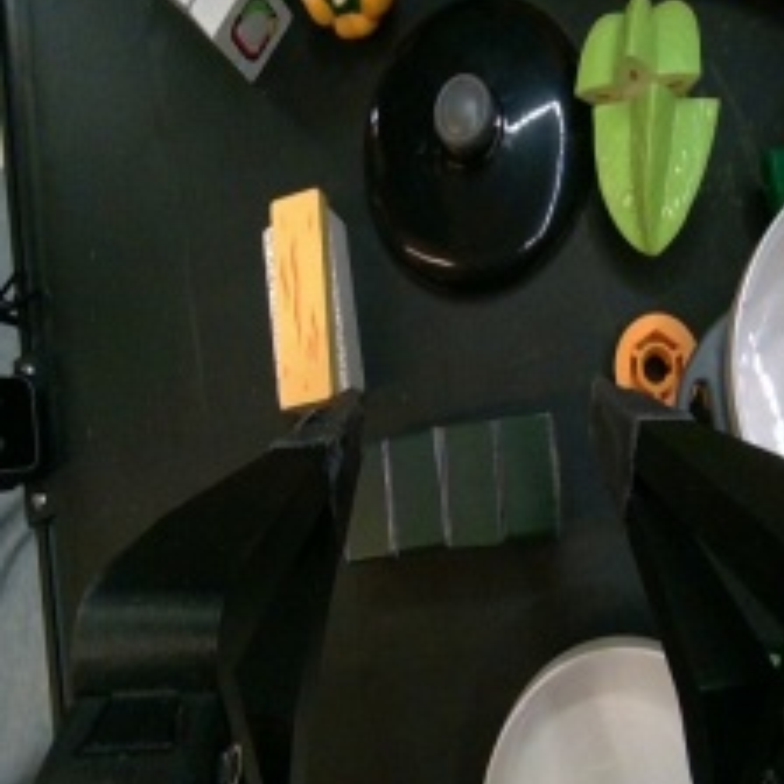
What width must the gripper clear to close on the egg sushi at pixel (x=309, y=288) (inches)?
approximately 1.5 in
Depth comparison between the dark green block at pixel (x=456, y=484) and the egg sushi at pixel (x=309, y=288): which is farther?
the egg sushi
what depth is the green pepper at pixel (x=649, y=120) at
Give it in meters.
approximately 0.221 m
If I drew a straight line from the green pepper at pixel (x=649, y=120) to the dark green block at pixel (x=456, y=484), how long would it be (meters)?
approximately 0.135 m
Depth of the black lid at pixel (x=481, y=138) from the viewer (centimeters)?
approximately 25.3 cm
